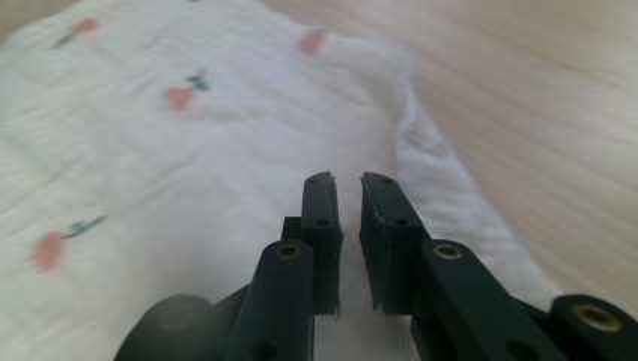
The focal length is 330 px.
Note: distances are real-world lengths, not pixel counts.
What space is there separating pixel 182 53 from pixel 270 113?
68mm

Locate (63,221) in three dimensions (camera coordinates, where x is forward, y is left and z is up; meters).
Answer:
(0.131, 0.103, -0.017)

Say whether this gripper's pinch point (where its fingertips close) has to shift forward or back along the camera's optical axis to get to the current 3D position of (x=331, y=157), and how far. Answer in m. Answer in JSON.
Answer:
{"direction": "forward", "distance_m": 0.025}

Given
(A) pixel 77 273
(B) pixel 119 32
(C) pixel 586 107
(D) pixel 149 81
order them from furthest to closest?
1. (B) pixel 119 32
2. (D) pixel 149 81
3. (C) pixel 586 107
4. (A) pixel 77 273

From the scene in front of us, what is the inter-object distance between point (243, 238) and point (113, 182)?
65 mm

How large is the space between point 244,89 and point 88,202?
84 mm

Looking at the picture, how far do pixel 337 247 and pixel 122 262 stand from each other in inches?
3.59

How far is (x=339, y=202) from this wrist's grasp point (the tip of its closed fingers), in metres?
0.009

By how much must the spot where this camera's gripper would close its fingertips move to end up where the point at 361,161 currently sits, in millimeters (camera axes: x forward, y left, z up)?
(23, -9, 14)

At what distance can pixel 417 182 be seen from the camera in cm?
11.4

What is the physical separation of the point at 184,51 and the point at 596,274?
206 mm

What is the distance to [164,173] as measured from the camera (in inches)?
5.48

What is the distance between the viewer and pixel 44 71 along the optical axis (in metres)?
0.176

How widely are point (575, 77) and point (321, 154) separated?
12.5cm

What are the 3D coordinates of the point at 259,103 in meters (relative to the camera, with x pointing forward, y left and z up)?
(0.155, 0.028, 0.037)

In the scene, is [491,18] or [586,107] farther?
[491,18]

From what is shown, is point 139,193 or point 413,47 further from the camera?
point 413,47

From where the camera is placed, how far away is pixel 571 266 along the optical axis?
11.0 cm

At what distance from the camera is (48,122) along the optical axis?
0.158m

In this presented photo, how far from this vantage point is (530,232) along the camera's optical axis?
0.117m

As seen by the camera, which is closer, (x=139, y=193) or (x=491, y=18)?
(x=139, y=193)

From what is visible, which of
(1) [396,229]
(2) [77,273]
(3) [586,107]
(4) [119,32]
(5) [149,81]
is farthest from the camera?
(4) [119,32]

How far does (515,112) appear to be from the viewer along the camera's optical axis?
0.143 meters

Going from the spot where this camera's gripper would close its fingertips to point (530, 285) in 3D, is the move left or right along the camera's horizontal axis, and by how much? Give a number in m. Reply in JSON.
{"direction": "right", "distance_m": 0.054}

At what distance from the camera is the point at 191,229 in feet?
0.412

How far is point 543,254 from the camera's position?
0.369 feet

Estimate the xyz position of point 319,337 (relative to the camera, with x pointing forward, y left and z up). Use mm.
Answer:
(88, 0, -43)
